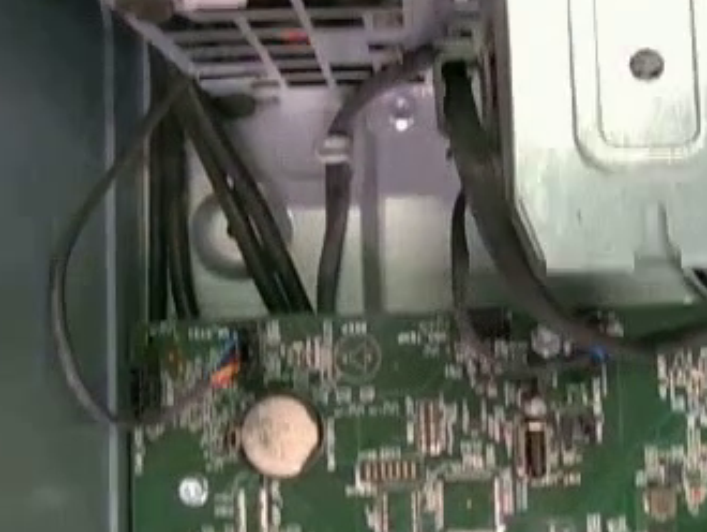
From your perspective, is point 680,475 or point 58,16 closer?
point 58,16

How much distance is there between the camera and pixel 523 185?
0.146 metres

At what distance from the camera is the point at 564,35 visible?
14.6 centimetres

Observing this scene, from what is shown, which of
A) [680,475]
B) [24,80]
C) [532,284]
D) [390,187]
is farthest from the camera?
[390,187]

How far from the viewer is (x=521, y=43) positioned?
0.147 metres

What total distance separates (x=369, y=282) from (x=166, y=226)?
60mm

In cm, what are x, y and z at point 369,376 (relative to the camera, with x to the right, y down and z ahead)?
(0.5, 2.9, 22.8)

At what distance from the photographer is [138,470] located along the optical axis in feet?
0.764

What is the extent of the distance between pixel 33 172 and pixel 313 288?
8.5 centimetres

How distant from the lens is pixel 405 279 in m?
0.242

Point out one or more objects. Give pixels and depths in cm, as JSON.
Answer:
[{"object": "metal drive cage", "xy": [639, 22], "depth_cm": 14.4}, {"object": "coin battery", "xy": [275, 432], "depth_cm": 22.4}]

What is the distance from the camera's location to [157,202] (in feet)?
0.813

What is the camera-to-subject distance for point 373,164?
0.798 feet

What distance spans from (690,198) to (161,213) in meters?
0.154

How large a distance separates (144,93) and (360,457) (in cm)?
11.4

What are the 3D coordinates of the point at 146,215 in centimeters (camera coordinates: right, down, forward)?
(-5.8, -1.5, 24.8)

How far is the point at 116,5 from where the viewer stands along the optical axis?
6.42 inches

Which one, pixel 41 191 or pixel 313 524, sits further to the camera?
pixel 313 524
